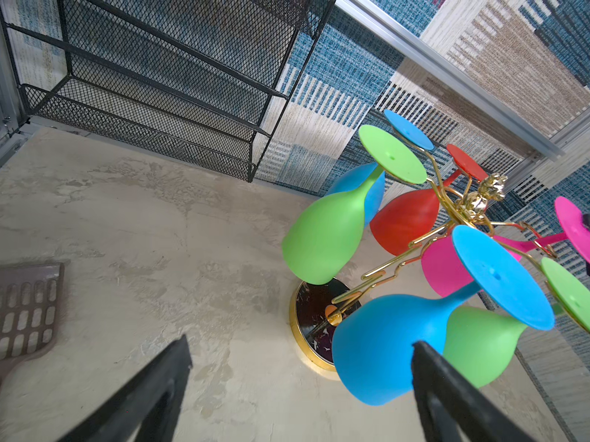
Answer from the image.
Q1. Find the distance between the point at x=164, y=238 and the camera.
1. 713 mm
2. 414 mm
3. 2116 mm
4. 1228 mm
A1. 2

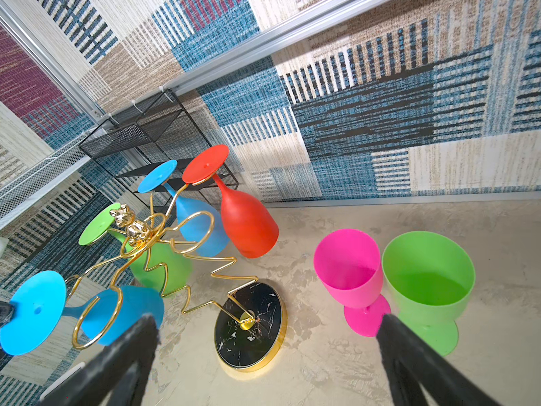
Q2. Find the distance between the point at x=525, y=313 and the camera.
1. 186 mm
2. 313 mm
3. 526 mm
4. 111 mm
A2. 2

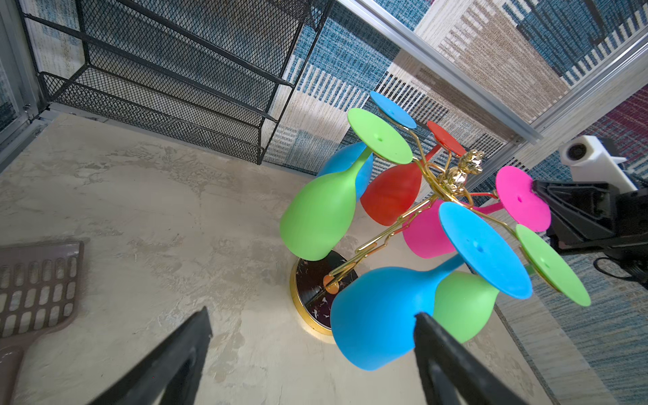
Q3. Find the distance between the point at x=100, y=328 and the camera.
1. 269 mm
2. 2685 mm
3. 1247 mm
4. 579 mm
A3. 1

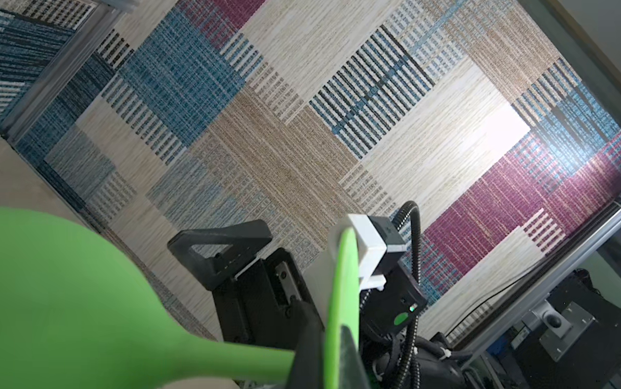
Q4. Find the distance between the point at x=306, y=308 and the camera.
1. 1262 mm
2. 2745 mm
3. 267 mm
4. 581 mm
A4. 3

